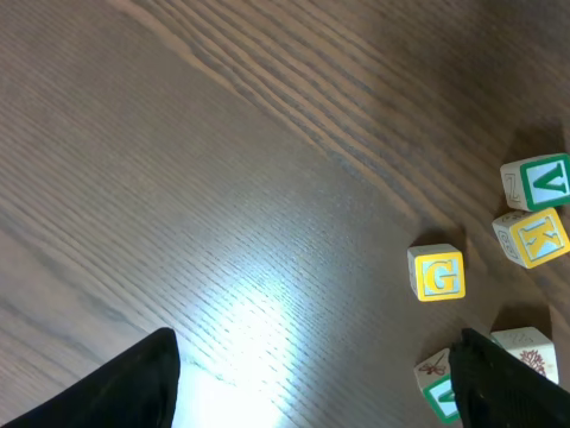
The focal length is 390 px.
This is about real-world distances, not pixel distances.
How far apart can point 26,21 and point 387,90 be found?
0.27 m

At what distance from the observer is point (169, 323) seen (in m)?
0.30

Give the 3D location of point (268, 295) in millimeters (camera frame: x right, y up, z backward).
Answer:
(-11, -60, -287)

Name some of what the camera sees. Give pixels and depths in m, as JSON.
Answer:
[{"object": "table", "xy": [166, 142], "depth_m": 0.287}]

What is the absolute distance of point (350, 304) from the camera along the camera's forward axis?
0.28 metres

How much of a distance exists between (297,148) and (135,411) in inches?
8.53

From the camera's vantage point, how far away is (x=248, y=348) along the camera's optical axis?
293 mm

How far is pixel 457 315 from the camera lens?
0.27 m

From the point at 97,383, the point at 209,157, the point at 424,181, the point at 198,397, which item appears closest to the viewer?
the point at 97,383

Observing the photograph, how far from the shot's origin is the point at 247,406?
298mm

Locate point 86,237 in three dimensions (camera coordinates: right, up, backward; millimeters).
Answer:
(-151, -18, -304)

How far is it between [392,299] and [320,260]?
0.194ft

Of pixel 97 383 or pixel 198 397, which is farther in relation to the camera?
pixel 198 397

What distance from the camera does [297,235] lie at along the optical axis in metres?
0.28

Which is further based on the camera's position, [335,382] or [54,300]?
[54,300]

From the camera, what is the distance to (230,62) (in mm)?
274

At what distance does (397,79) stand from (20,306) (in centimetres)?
33.6

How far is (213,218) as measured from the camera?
28.7 cm
